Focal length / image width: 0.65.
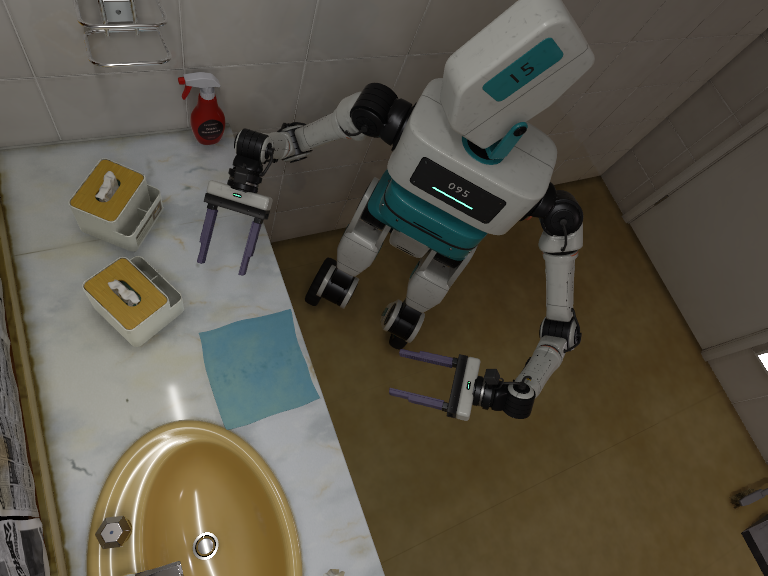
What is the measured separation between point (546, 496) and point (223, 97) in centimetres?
192.4

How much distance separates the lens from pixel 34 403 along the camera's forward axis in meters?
1.012

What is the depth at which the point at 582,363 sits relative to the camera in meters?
2.437

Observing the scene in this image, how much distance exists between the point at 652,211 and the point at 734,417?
1133 mm

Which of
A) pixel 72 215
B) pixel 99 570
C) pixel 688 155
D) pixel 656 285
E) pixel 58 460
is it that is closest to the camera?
pixel 99 570

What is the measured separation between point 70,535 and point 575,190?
275.6cm

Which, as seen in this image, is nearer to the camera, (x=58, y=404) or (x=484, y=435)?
(x=58, y=404)

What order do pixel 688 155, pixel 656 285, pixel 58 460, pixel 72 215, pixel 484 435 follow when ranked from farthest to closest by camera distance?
pixel 656 285
pixel 688 155
pixel 484 435
pixel 72 215
pixel 58 460

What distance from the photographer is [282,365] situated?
1205mm

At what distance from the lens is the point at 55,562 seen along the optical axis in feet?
2.941

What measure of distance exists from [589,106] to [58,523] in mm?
2247

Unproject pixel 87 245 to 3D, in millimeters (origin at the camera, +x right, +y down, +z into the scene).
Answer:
(-691, -99, 1184)

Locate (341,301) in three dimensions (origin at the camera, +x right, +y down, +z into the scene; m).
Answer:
(-0.144, 0.046, 1.717)

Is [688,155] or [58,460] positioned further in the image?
[688,155]

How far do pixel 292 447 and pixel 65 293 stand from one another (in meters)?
0.610

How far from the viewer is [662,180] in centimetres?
265.9

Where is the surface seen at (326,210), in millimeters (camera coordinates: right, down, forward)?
(-240, -324, 2122)

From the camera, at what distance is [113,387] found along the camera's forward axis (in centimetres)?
108.3

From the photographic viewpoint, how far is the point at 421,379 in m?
2.163

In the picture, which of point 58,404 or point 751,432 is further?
point 751,432

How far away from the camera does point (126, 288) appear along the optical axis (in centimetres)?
105.3

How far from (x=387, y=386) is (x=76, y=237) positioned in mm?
1289

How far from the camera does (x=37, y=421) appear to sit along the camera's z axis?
39.38 inches
